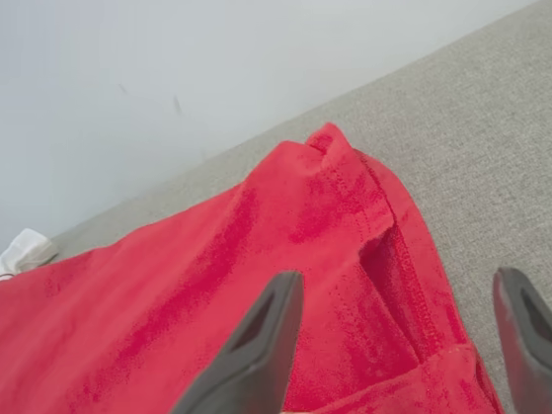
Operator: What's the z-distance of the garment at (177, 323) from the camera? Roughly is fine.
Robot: 256mm
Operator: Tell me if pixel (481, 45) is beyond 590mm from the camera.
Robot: no
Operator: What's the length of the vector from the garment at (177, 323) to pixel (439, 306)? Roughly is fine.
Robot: 138mm
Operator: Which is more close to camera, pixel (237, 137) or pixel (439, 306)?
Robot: pixel (439, 306)
